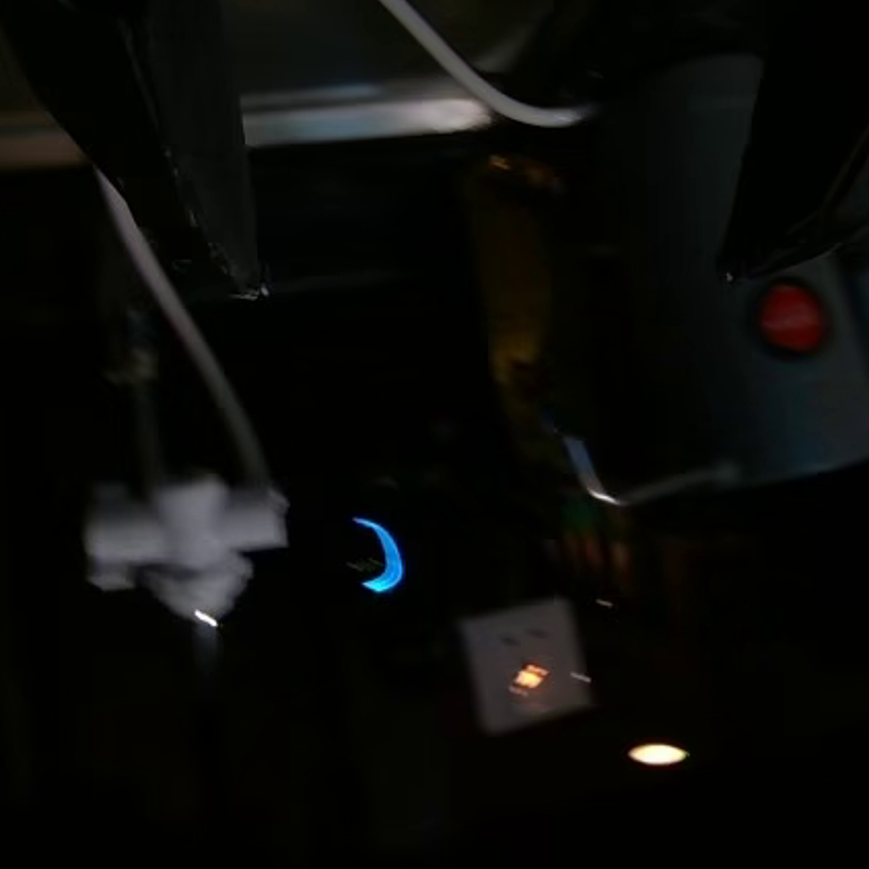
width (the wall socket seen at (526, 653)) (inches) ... 3.4
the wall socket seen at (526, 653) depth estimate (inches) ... 24.1
